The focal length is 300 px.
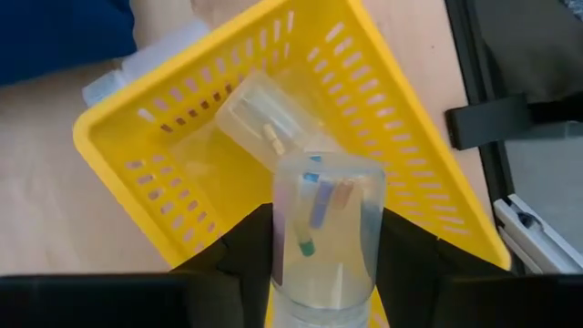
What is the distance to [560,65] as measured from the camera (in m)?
0.195

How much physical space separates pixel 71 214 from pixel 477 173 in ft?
0.764

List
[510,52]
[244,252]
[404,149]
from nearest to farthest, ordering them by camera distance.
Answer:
[244,252] < [404,149] < [510,52]

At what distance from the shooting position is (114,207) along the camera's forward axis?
5.78 inches

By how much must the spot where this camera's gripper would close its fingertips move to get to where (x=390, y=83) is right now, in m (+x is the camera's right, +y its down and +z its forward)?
(0.029, -0.053, 0.009)

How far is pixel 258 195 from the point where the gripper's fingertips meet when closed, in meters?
0.060

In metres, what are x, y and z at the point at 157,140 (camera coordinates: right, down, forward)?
(-0.064, -0.012, 0.137)

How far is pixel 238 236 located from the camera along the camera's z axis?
0.076 m

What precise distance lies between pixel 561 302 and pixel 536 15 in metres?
0.232

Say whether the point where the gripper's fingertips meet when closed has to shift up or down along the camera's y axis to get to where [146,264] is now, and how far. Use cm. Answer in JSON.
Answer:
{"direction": "down", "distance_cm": 3.2}

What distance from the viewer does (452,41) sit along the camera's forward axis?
7.17 inches

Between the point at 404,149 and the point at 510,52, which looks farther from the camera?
the point at 510,52

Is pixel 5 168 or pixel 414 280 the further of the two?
pixel 5 168

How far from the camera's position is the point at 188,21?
150 mm

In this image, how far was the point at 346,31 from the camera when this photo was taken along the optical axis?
0.121 metres

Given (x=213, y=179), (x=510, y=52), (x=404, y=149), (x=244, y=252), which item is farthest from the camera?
(x=510, y=52)

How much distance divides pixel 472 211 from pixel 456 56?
0.369 ft

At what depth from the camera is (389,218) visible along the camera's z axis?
0.293ft

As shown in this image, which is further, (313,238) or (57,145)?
(57,145)

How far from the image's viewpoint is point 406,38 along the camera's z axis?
176 mm

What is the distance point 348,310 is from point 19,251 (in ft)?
0.515

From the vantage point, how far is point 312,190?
0.250ft

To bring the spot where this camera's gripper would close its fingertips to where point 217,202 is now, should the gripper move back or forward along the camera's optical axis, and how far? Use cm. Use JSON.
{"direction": "forward", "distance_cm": 4.8}

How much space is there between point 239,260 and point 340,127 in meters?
0.117

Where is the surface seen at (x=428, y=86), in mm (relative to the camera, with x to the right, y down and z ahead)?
(83, -50, 181)

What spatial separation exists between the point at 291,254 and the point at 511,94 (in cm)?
19.2

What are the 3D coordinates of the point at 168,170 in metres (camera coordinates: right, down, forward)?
(-0.060, 0.002, 0.142)
